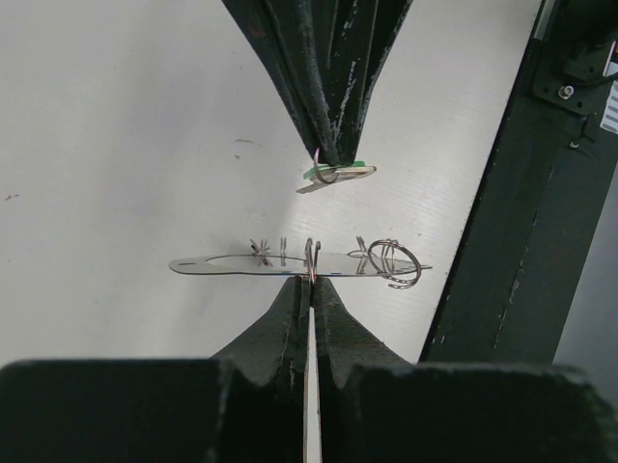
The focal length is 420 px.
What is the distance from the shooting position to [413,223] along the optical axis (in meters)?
0.411

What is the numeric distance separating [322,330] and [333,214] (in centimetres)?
31.4

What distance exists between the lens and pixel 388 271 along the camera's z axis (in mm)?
406

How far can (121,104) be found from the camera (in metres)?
0.395

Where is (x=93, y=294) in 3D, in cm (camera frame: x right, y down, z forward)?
(-19.8, 5.8, 38.7)

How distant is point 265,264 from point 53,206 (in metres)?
0.201

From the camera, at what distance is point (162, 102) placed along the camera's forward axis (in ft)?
1.306

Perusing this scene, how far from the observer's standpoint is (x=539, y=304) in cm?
41.8

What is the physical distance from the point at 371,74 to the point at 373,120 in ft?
0.891

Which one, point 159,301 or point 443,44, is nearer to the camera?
point 159,301

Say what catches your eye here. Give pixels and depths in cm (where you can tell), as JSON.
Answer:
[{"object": "keyring", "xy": [396, 262]}, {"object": "key", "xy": [346, 174], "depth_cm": 16.2}]

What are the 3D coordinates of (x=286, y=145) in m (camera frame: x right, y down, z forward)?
(-0.022, -0.083, 0.405)

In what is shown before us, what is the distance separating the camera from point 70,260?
1.269 ft

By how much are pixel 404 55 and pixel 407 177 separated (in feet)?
0.405

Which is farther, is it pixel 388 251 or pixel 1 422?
pixel 388 251

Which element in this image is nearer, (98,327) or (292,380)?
(292,380)

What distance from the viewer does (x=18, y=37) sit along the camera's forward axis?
0.391 meters

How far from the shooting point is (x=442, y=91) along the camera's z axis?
1.373ft
